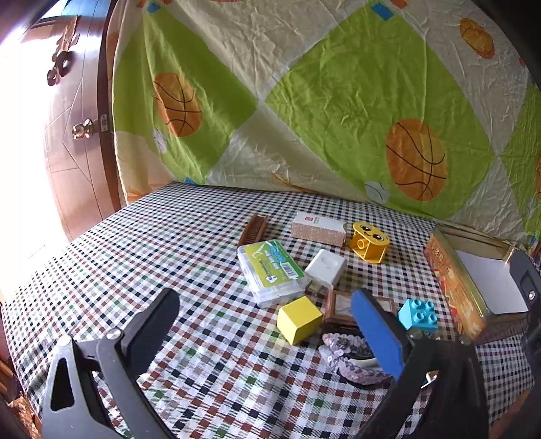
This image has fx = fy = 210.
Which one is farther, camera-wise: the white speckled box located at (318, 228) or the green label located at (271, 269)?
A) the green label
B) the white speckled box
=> B
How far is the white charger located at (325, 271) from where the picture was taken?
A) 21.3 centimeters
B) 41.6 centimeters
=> A
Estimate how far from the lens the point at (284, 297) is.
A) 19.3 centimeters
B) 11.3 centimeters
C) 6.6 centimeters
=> A
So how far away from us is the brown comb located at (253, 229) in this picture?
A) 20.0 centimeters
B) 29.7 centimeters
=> B
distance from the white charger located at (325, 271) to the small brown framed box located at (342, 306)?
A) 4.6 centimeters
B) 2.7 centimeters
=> A
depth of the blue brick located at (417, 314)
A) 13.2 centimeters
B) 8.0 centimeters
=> A
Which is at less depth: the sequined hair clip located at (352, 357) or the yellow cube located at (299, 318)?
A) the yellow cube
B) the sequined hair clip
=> B
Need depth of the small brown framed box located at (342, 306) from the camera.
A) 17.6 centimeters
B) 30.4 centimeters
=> A
